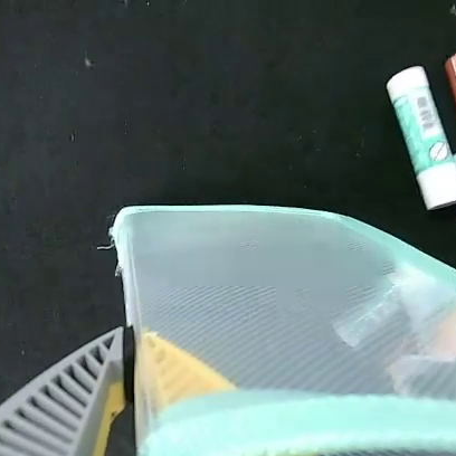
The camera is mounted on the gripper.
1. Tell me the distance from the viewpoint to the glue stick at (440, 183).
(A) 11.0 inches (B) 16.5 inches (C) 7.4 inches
(A) 11.0 inches
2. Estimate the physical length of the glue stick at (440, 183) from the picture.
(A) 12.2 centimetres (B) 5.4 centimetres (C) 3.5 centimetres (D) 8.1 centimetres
(D) 8.1 centimetres
